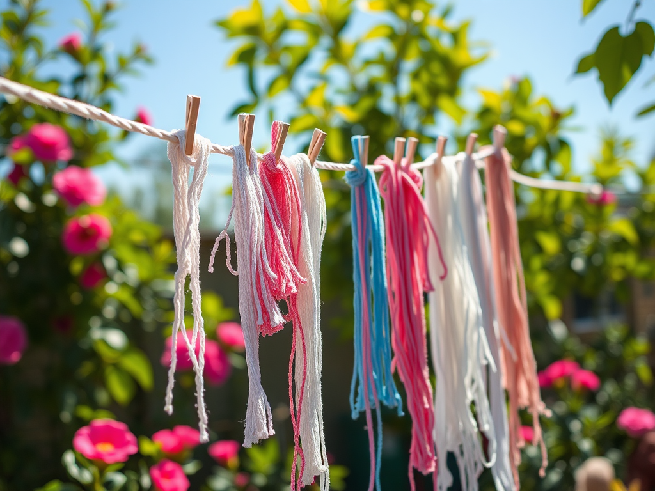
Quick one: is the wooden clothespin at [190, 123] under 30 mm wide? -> yes
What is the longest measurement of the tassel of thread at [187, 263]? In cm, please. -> 30.4 cm
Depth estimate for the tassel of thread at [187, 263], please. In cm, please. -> 84.3 cm
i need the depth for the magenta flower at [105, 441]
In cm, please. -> 122.5 cm
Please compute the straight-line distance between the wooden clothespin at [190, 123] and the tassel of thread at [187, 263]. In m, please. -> 0.136 m
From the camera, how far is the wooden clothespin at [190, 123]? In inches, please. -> 32.6 in
